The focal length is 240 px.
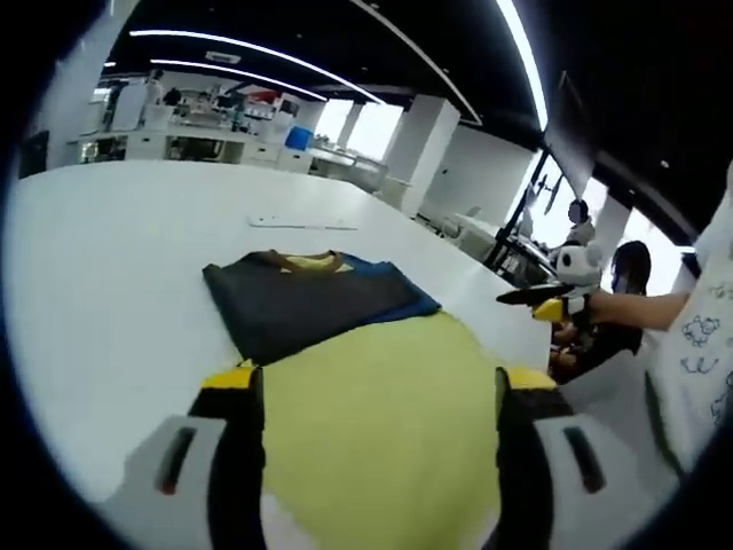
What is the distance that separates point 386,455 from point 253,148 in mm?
2472

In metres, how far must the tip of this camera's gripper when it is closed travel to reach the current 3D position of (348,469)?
0.11

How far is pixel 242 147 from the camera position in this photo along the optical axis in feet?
5.99

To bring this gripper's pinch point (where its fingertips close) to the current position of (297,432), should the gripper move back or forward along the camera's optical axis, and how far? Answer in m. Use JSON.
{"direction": "forward", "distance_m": 0.025}

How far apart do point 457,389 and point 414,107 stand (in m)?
5.33

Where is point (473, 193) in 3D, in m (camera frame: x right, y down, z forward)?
(2.095, -1.646, 4.822)

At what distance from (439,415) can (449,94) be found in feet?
16.70

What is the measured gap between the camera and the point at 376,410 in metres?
0.20

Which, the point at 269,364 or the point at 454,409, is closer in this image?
the point at 269,364

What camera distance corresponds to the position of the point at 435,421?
207 mm

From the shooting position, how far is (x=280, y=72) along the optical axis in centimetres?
435.8

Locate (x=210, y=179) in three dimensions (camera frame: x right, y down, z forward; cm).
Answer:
(-48.8, -25.9, 54.5)

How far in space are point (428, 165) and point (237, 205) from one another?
15.398ft

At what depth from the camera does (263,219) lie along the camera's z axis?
46.3cm

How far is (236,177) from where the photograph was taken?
646 mm

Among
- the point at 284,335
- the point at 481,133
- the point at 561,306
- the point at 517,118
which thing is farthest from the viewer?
the point at 481,133

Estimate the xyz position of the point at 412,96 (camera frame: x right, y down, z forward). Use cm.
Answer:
(78.8, -384.8, 439.6)

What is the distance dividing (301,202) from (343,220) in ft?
0.45

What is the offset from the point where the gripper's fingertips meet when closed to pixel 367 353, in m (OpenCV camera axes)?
(-0.010, 0.045, 0.136)

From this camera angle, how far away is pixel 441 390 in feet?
0.82

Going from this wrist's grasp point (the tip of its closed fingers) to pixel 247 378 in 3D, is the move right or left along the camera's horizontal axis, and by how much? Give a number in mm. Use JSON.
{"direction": "left", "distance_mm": 56}

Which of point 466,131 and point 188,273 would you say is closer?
point 188,273

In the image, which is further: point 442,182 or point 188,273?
point 442,182

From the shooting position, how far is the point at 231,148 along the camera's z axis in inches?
79.76

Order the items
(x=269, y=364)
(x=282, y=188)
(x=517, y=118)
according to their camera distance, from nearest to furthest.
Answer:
(x=269, y=364) → (x=282, y=188) → (x=517, y=118)

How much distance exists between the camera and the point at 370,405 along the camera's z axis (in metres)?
0.20

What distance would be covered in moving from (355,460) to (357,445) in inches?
0.58
